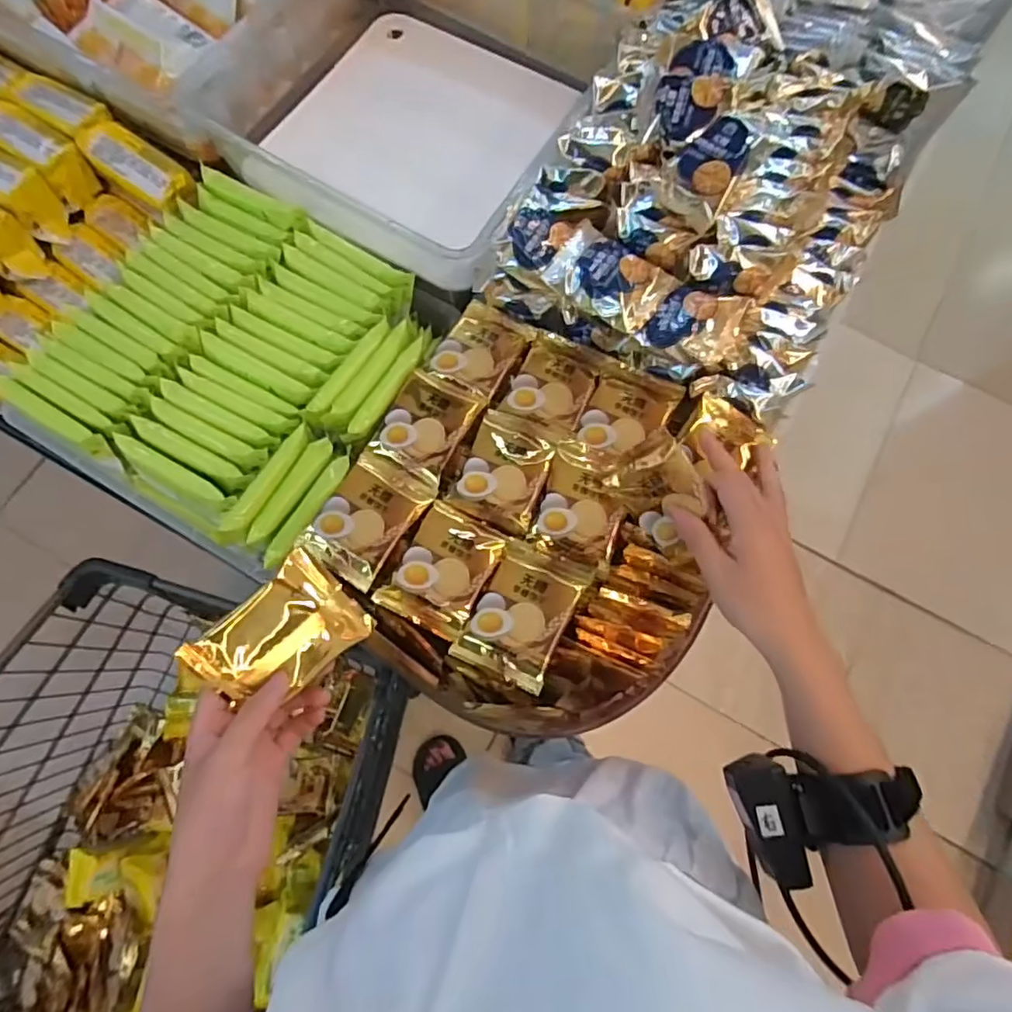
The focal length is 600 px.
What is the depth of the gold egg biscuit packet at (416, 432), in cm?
48.3
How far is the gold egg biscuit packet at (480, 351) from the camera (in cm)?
51.6
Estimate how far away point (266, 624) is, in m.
0.350
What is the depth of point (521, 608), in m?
0.423
